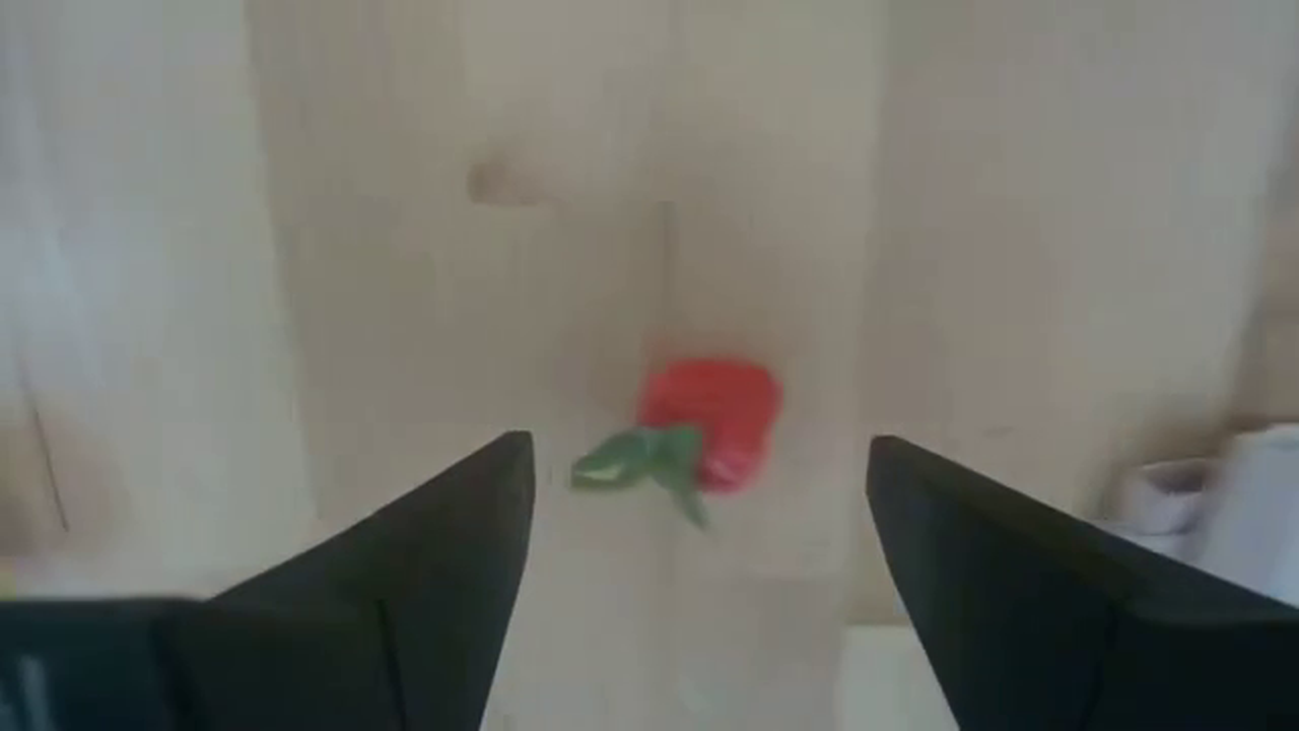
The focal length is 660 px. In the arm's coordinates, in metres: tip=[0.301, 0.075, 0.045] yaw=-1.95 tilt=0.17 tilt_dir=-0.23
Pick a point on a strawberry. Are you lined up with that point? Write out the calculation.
Strawberry: at (709, 425)
Spot straight below the gripper: (696, 399)
Gap right in the image ~ 0.004 m
Gap up in the image ~ -0.006 m
Image right, in the arm's axes = (cos(yaw), sin(yaw)) = (cos(-1.95), sin(-1.95)) = (-0.370, -0.929)
Image up, in the arm's axes = (-sin(yaw), cos(yaw)) = (0.929, -0.370)
Move = gap right * image right + gap up * image up = 0.004 * (-0.370, -0.929) + (-0.006) * (0.929, -0.370) = (-0.007, -0.001) m
New position = tip + move = (0.301, 0.075) + (-0.007, -0.001) = (0.294, 0.074) m
Length of the move = sqrt((-0.007)**2 + (-0.001)**2) = 0.007 m
Lined up (within 0.02 m)? 0.007 < 0.02, so yes
